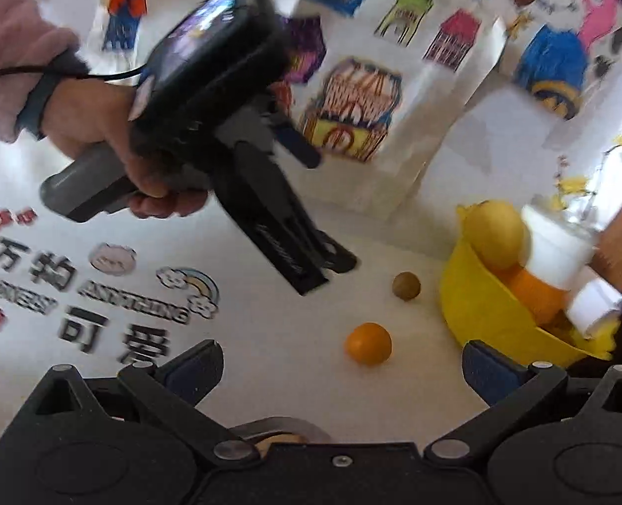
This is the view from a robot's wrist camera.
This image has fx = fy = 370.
Q: Calculate the distance from the surface at (445,149) to the surface at (140,316).
A: 322 mm
Q: For the surface at (452,315) and the surface at (158,114), whose distance to the camera is larger?
A: The surface at (452,315)
Q: How much distance separates the camera from the surface at (445,149)?
A: 357 mm
Q: Which sits further from the lens, the surface at (108,48) or the surface at (472,115)?
A: The surface at (472,115)
Q: Is the distance from the camera to the surface at (140,316) greater than the distance to the surface at (295,334)?
A: No
Q: Q: distance between the surface at (472,115) and the surface at (295,334)?
A: 271 mm
